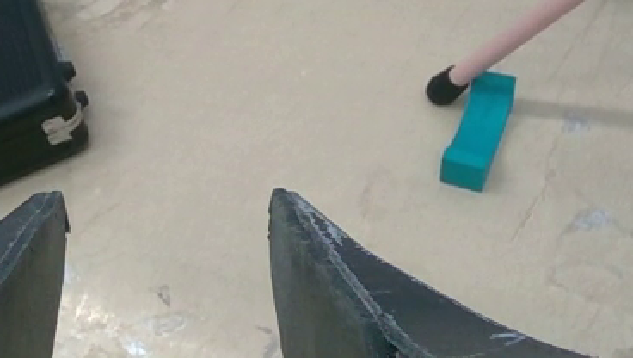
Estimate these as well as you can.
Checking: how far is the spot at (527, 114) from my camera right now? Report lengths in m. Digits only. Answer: 0.503
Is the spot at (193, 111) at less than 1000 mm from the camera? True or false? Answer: True
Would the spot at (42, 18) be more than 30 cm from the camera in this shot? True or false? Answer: True
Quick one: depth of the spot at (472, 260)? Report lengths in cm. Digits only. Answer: 44.5
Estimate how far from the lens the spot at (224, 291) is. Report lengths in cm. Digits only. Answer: 44.4
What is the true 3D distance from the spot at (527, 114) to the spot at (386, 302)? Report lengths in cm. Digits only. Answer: 43.0
